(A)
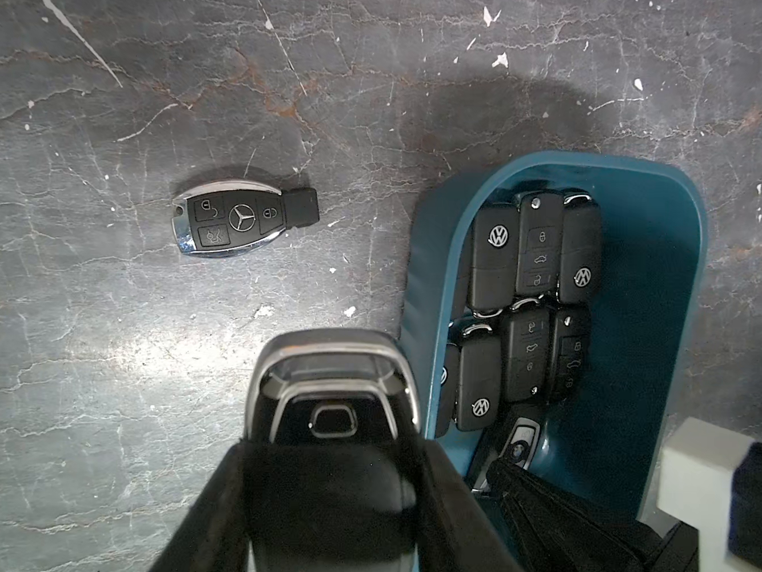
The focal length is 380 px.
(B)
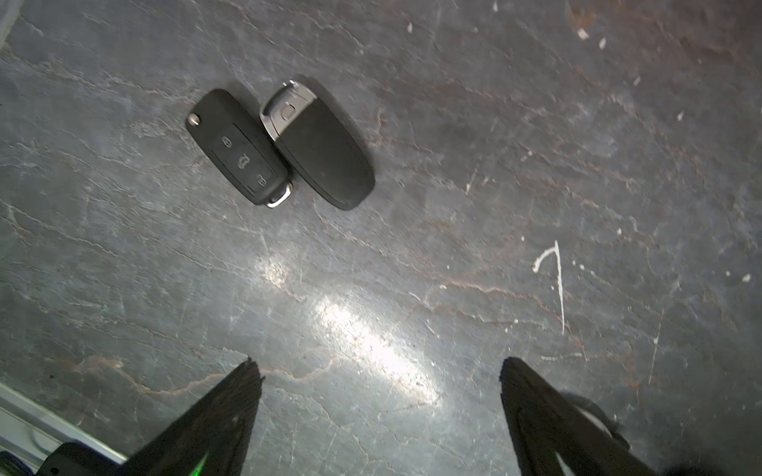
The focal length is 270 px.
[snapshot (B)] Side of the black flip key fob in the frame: left.
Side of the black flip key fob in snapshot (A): right.
